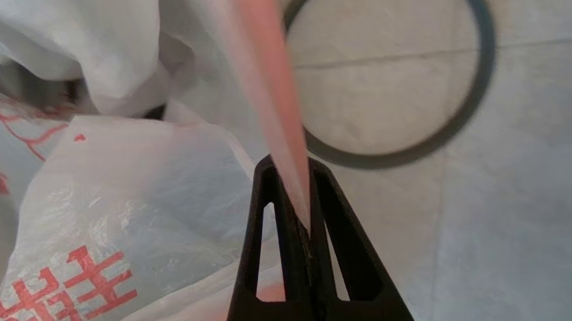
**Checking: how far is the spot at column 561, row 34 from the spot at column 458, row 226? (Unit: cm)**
In the real scene, the spot at column 561, row 34 and the spot at column 458, row 226 are separated by 26.5 cm, point to point.

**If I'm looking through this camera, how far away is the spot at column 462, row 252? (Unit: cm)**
The estimated depth of the spot at column 462, row 252 from the camera is 62.6 cm.

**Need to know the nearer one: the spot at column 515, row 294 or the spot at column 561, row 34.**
Measured from the camera, the closer of the spot at column 515, row 294 and the spot at column 561, row 34 is the spot at column 561, row 34.

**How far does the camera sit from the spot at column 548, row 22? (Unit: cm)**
The camera's distance to the spot at column 548, row 22 comes out to 49.3 cm.

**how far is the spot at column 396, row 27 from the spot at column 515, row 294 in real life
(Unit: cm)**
The straight-line distance between the spot at column 515, row 294 and the spot at column 396, row 27 is 44.3 cm.

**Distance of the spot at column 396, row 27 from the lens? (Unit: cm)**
The spot at column 396, row 27 lies at roughly 50.0 cm from the camera.

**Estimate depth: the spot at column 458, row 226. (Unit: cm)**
The estimated depth of the spot at column 458, row 226 from the camera is 60.9 cm.

